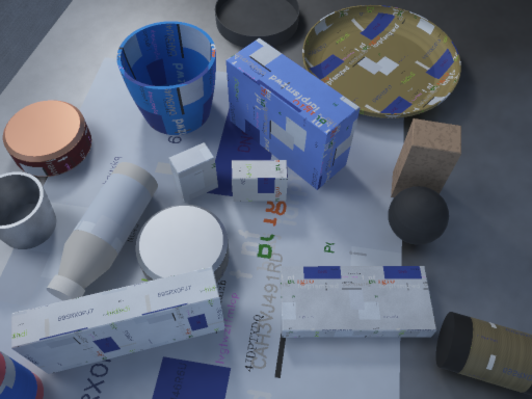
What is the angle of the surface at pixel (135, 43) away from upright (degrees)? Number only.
4
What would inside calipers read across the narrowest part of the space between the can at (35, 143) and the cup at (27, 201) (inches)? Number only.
1.1
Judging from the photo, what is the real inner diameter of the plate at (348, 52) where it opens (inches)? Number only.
7.4
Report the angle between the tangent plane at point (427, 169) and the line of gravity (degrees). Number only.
0
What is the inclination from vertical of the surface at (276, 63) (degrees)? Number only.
90
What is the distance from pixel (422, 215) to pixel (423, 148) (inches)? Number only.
2.4
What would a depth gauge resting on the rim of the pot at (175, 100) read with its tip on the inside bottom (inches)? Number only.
3.0
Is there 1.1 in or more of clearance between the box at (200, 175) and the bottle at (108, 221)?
no
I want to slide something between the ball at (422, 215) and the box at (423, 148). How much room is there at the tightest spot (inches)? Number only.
0.3
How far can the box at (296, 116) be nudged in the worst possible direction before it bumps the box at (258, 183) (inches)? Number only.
0.7
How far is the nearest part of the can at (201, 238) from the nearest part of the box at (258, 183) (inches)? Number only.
1.4
